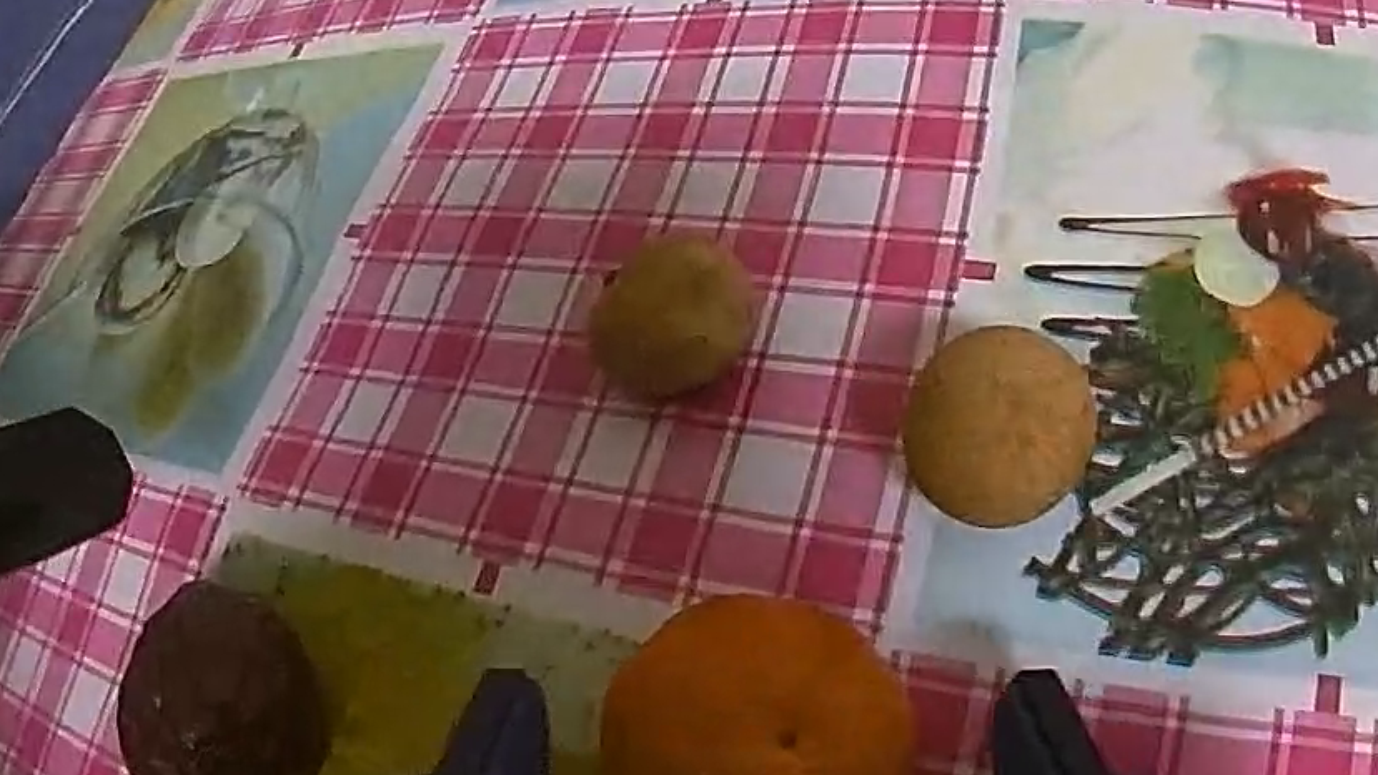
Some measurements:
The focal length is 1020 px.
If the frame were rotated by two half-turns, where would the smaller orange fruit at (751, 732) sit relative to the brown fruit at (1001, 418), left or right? left
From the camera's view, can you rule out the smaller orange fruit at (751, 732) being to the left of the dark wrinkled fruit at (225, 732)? yes
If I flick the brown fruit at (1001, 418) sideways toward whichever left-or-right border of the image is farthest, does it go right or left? left
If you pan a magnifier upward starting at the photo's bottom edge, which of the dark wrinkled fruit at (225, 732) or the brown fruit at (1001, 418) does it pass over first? the dark wrinkled fruit
